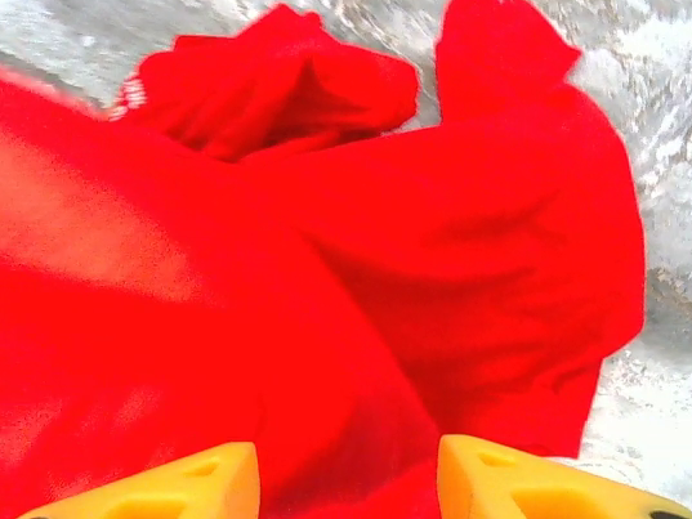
The distance between the lens and the point at (688, 371) is 25.3 cm.
The depth of the point at (464, 484) is 7.6 cm.
Seen from the camera, the point at (90, 27) lies at a depth of 39.7 cm.
The point at (522, 318) has a depth from the camera of 24.9 cm.
The camera is separated from the point at (108, 88) by 37.6 cm.
The distance between the camera and the point at (532, 285) comes out to 24.9 cm.
